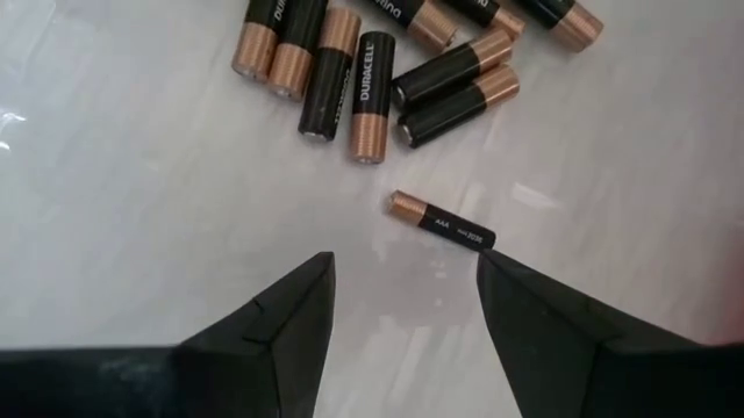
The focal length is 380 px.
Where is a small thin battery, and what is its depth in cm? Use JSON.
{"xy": [416, 213], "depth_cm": 14.3}
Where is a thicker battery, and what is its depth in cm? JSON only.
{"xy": [293, 44], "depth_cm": 13.6}
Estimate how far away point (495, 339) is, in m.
0.093
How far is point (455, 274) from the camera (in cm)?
15.0
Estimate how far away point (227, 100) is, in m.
0.144
